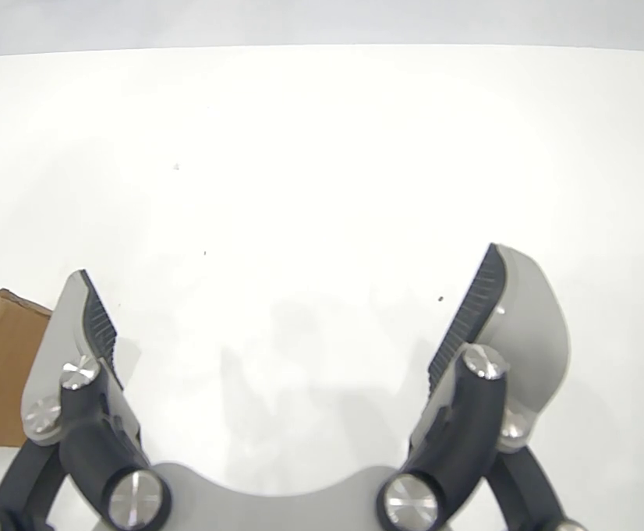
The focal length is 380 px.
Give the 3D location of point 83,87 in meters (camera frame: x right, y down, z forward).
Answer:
(-0.300, -0.230, 0.429)

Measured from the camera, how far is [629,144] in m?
0.28

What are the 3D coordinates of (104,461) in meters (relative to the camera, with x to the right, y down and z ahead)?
(-0.040, 0.037, 0.066)

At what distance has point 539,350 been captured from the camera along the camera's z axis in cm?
8.1

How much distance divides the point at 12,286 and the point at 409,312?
335 millimetres

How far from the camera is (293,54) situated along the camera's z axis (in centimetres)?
38.9

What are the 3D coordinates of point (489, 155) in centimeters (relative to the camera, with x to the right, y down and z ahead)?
(12.6, -8.3, 29.6)

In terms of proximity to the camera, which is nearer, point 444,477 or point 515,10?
point 444,477

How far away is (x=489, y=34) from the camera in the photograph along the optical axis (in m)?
1.35

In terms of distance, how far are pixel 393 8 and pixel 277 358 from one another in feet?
5.59

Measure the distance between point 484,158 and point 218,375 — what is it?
0.25 m

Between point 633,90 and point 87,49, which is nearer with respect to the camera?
point 633,90

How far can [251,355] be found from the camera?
246 millimetres

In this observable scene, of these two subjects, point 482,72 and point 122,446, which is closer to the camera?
point 122,446

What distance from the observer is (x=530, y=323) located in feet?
0.27

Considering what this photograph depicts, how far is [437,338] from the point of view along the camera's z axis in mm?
238

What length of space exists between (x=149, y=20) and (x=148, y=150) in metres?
2.03

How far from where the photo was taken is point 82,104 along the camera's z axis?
0.41 metres

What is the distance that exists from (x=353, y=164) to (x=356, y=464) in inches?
8.46

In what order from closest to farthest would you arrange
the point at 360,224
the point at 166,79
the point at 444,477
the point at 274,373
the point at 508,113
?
the point at 444,477
the point at 274,373
the point at 360,224
the point at 508,113
the point at 166,79

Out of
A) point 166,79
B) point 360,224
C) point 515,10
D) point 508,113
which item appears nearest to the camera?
point 360,224

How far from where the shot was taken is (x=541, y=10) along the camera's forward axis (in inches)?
53.90

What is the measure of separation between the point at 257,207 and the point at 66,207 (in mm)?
200
